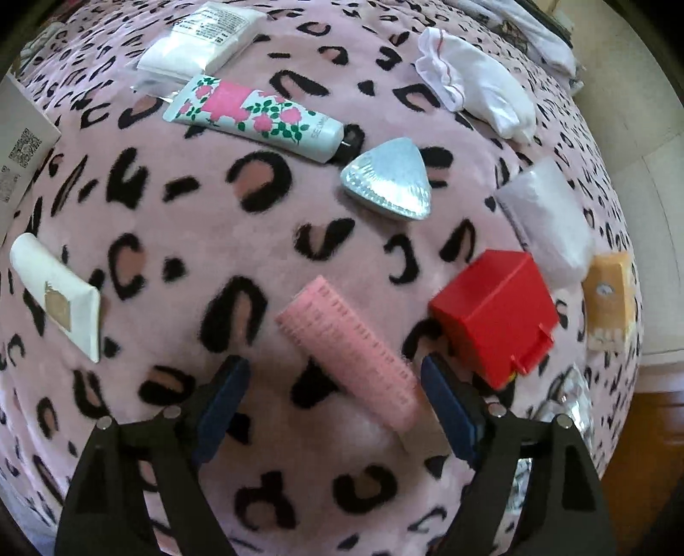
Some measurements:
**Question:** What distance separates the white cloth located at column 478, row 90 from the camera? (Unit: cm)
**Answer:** 12.6cm.

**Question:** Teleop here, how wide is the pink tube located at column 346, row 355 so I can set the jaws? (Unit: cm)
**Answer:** 2.5cm.

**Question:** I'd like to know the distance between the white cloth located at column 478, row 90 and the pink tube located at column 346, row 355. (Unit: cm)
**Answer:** 19.5cm.

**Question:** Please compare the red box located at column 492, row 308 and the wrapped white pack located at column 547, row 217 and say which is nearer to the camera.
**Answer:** The red box.

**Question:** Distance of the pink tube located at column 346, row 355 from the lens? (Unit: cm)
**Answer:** 10.5cm.

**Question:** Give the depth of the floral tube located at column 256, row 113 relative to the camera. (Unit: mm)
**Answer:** 107mm.

